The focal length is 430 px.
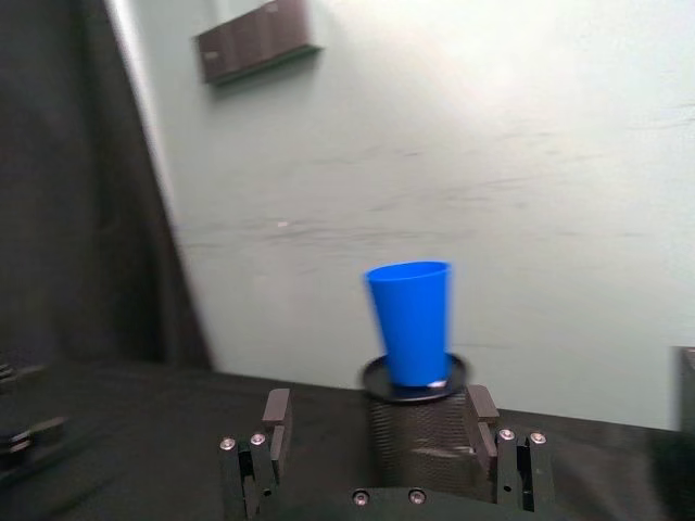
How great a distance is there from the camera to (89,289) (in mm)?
799

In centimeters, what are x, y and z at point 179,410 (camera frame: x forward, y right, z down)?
(52.0, -20.4, 18.3)

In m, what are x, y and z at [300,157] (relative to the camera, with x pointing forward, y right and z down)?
(0.800, -0.087, -0.193)

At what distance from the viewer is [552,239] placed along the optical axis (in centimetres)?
61.5

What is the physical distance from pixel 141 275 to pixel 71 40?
0.461 metres

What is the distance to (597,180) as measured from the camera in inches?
22.43

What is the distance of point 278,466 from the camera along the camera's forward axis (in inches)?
5.26

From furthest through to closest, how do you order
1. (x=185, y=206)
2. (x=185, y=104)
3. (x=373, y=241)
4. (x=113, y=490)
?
(x=185, y=206), (x=185, y=104), (x=373, y=241), (x=113, y=490)

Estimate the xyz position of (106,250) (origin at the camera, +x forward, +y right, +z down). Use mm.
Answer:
(828, -467, -21)

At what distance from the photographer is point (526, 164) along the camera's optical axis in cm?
60.9

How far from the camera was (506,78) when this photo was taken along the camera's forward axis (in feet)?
1.958

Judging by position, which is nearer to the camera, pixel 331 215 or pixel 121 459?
pixel 121 459

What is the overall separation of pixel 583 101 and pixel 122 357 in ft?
2.985

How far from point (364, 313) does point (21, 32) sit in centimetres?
77.4

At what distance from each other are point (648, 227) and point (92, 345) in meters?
0.931

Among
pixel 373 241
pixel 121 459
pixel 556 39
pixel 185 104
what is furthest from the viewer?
pixel 185 104

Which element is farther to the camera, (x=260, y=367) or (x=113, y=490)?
(x=260, y=367)

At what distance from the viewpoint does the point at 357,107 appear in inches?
28.35

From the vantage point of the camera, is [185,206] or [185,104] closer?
[185,104]

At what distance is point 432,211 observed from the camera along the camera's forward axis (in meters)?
0.695

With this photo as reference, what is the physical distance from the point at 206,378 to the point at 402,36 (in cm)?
58.9

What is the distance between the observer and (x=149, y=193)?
36.16 inches

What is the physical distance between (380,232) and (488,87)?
0.931 feet
